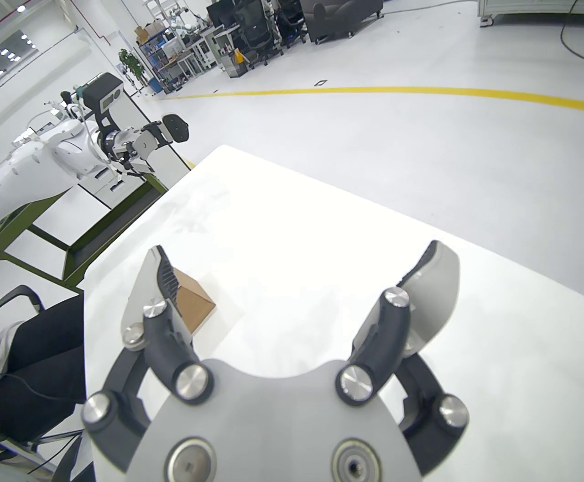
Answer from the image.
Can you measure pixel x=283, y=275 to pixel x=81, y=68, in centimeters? 591.1 centimeters
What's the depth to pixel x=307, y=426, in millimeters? 49 millimeters
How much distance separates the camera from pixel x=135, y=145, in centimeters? 39.1 centimeters
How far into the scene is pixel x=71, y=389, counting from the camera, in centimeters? 51.6 centimeters
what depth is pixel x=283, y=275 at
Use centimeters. 34.2 centimeters
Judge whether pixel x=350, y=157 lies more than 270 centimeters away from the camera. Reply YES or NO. NO
